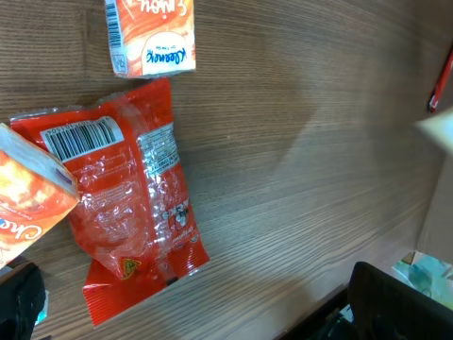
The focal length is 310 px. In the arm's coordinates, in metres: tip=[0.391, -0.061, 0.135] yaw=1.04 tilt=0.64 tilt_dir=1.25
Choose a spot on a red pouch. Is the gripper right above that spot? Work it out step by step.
Red pouch: pixel (111, 141)
Where the gripper would land: (82, 176)
Gap right in the picture ≈ 0.020 m
Gap up in the picture ≈ 0.019 m
Picture right, in the arm's axes = (cos(yaw), sin(yaw)) = (cos(1.04), sin(1.04)) = (0.506, 0.862)
Picture up, in the arm's axes = (-sin(yaw), cos(yaw)) = (-0.862, 0.506)
Move = gap right · picture right + gap up · picture up = 0.020 · (0.506, 0.862) + 0.019 · (-0.862, 0.506) = (-0.006, 0.027) m
New position = tip + move = (0.391, -0.061) + (-0.006, 0.027) = (0.385, -0.034) m
Length of the move = √((-0.006)² + 0.027²) = 0.028 m
Lined up (within 0.02 m)? 0.028 ≥ 0.02, so no
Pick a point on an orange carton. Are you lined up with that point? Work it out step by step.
Orange carton: pixel (4, 196)
Where the gripper would land: (82, 176)
Gap right in the picture ≈ -0.042 m
Gap up in the picture ≈ 0.001 m
Picture right, in the arm's axes = (cos(yaw), sin(yaw)) = (cos(1.04), sin(1.04)) = (0.506, 0.862)
Picture up, in the arm's axes = (-sin(yaw), cos(yaw)) = (-0.862, 0.506)
Move = gap right · picture right + gap up · picture up = -0.042 · (0.506, 0.862) + 0.001 · (-0.862, 0.506) = (-0.022, -0.036) m
New position = tip + move = (0.391, -0.061) + (-0.022, -0.036) = (0.369, -0.097) m
Length of the move = √((-0.022)² + (-0.036)²) = 0.042 m
Lined up (within 0.02 m)? 0.042 ≥ 0.02, so no
